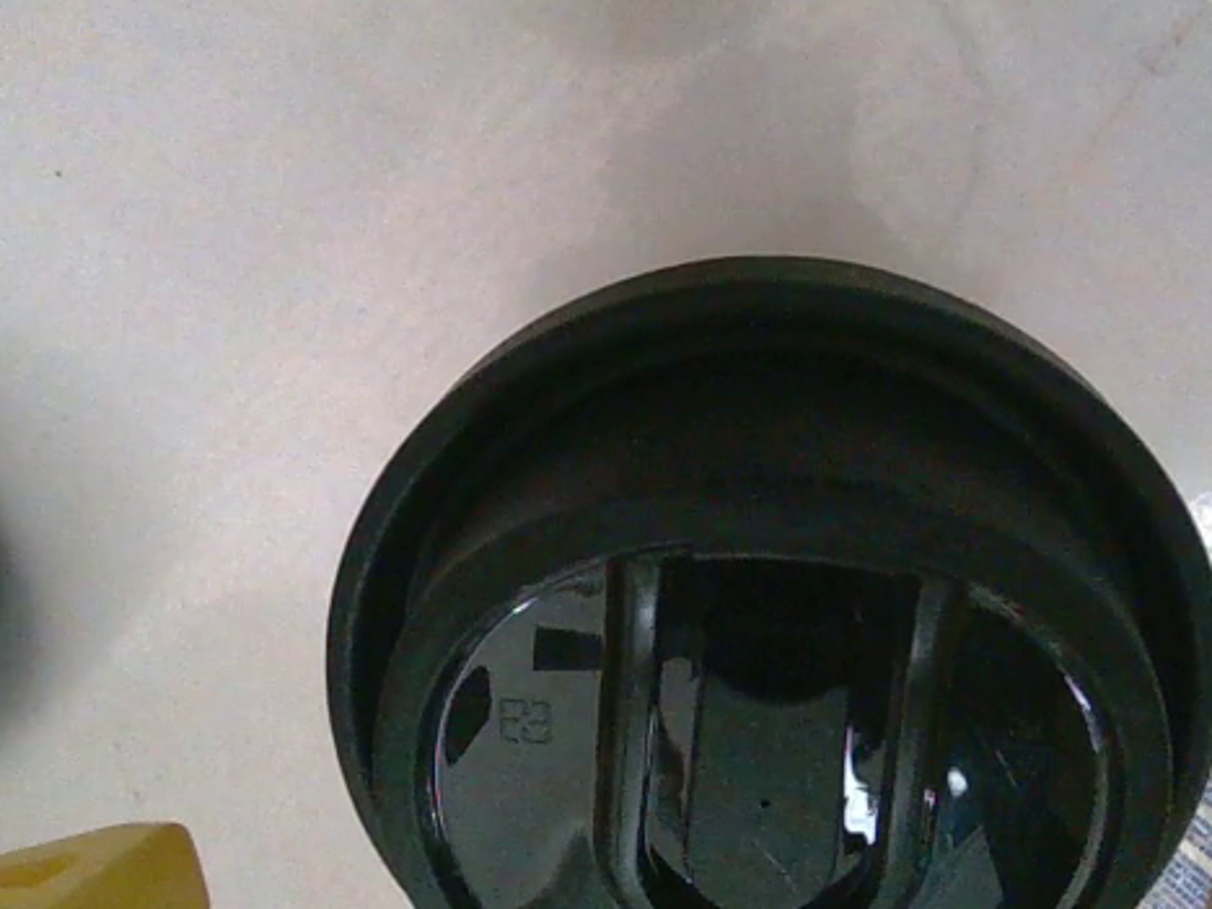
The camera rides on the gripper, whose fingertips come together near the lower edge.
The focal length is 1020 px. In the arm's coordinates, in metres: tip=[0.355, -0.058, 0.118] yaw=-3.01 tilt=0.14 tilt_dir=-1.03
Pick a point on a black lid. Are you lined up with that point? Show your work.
Black lid: pixel (765, 669)
Where the gripper would land: (708, 879)
Error right in the picture: about 0.004 m
Error up in the picture: about 0.024 m
Picture right, in the arm's axes = (cos(yaw), sin(yaw)) = (cos(-3.01), sin(-3.01)) = (-0.991, -0.131)
Picture up, in the arm's axes = (-sin(yaw), cos(yaw)) = (0.131, -0.991)
Move = error right * picture right + error up * picture up = 0.004 * (-0.991, -0.131) + 0.024 * (0.131, -0.991) = (-0.001, -0.024) m
New position = tip + move = (0.355, -0.058) + (-0.001, -0.024) = (0.354, -0.082) m
Length of the move = sqrt((-0.001)^2 + (-0.024)^2) = 0.024 m
Lined up (within 0.02 m)? 0.024 >= 0.02, so no
